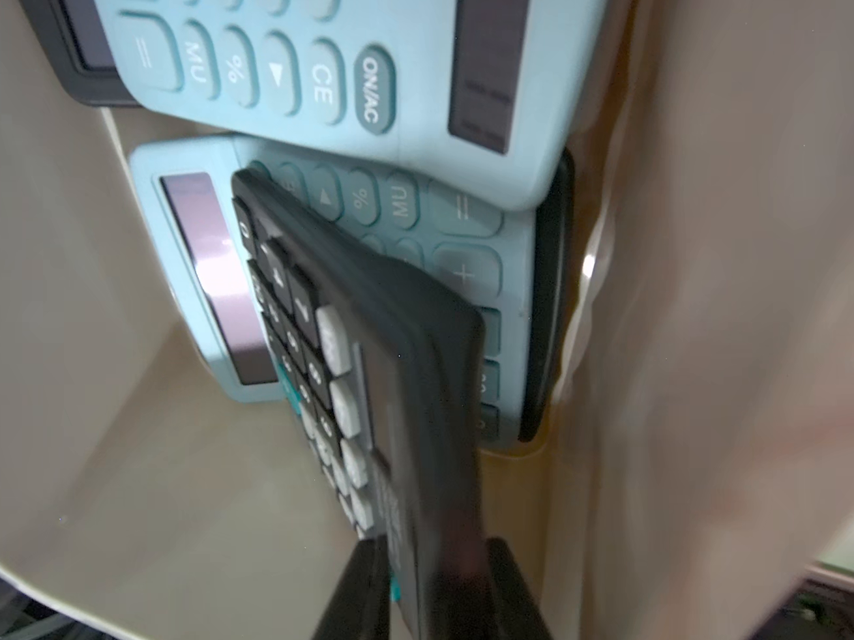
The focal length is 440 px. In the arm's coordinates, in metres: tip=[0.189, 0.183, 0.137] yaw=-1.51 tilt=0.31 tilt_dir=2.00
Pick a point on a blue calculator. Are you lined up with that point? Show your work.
Blue calculator: pixel (464, 244)
Going straight down, the gripper lands at: (441, 566)
Gap right in the picture ≈ -0.016 m, after correcting for the viewing angle (in raw pixels, the point is right of the landing spot)
Gap up in the picture ≈ 0.036 m
Picture right, in the arm's axes = (cos(yaw), sin(yaw)) = (cos(-1.51), sin(-1.51)) = (0.061, -0.998)
Picture up, in the arm's axes = (-sin(yaw), cos(yaw)) = (0.998, 0.061)
Move = gap right · picture right + gap up · picture up = -0.016 · (0.061, -0.998) + 0.036 · (0.998, 0.061) = (0.035, 0.018) m
Target = tip + move = (0.189, 0.183) + (0.035, 0.018) = (0.224, 0.201) m
Distance to move = √(0.035² + 0.018²) = 0.039 m
Lined up (within 0.02 m)? 0.039 ≥ 0.02, so no
